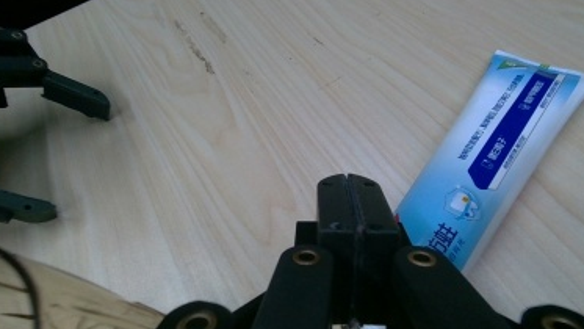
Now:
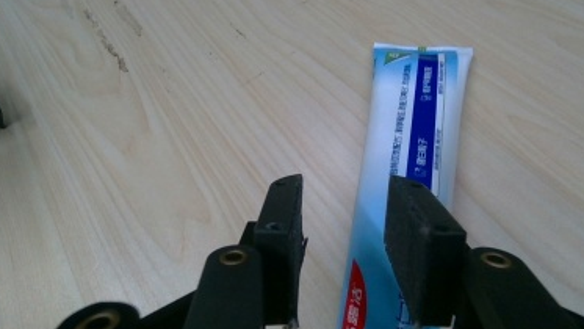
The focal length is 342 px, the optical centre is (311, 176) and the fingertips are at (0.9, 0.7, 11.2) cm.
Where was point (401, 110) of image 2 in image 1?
[494, 110]
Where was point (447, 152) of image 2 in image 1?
[526, 157]
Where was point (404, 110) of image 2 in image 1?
[497, 111]
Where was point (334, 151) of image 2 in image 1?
[413, 149]
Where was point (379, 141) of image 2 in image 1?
[460, 131]
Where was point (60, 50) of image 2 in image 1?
[154, 55]
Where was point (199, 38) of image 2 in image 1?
[279, 45]
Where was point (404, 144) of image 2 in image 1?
[483, 138]
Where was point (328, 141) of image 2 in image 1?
[406, 140]
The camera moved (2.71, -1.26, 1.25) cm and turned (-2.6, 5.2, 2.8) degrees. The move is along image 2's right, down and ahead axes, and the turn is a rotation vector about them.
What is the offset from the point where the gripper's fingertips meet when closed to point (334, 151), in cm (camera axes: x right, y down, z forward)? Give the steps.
Same point in image 1: (413, 149)
Lens distortion: small
Without the rotation = (413, 149) rotated by (2.6, -5.2, -2.8) degrees = (379, 130)
Parallax in x = 379 − 334 = 45 px
Pixels from centre = 379 − 311 = 68 px
Depth = (focal length × move right − pixels from centre × move ahead) ÷ parallax = (342 × 2.71 − 68 × 1.25) ÷ 45 = (926.82 − 85) ÷ 45 = 841.82 ÷ 45 = 18.7 cm
Right of the camera = (x − centre x) × depth ÷ focal length = (334 − 311) × 18.7 ÷ 342 = 1.3 cm
Down from the camera = (y − centre y) × depth ÷ focal length = (151 − 176) × 18.7 ÷ 342 = -1.4 cm
Offset = (right, down, depth) − fingertips = (1.3, -1.4, 18.7) − (0.9, 0.7, 11.2) = (0.4, -2.1, 7.5) cm
Between the fingers? no
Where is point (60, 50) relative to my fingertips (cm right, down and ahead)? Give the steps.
Same point in image 1: (154, 55)
Lens distortion: small
Without the rotation = (154, 55) rotated by (2.6, -5.2, -2.8) degrees = (105, 40)
Parallax in x = 105 − 60 = 45 px
Pixels from centre = 105 − 311 = -206 px
Depth = (focal length × move right − pixels from centre × move ahead) ÷ parallax = (342 × 2.71 − (-206) × 1.25) ÷ 45 = (926.82 − (-257.5)) ÷ 45 = 1184.32 ÷ 45 = 26.3 cm
Right of the camera ≈ -19.6 cm
Down from the camera ≈ -9.8 cm
Offset = (right, down, depth) − fingertips = (-19.6, -9.8, 26.3) − (0.9, 0.7, 11.2) = (-20.5, -10.5, 15.1) cm
Between the fingers? no
